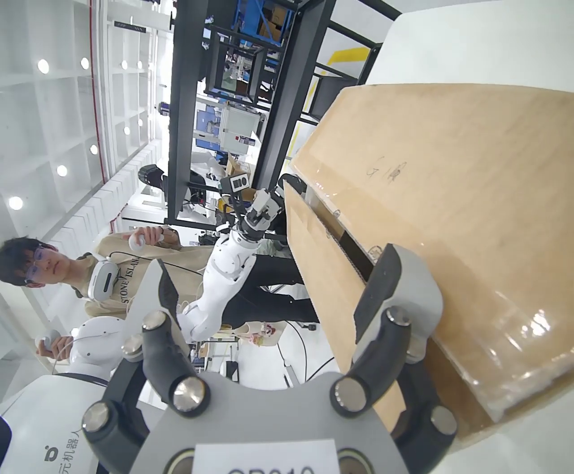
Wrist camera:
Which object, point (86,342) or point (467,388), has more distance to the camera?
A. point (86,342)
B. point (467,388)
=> A
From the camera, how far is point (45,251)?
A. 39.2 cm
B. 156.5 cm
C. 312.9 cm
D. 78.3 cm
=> D
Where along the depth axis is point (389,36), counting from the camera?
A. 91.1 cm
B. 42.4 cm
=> B
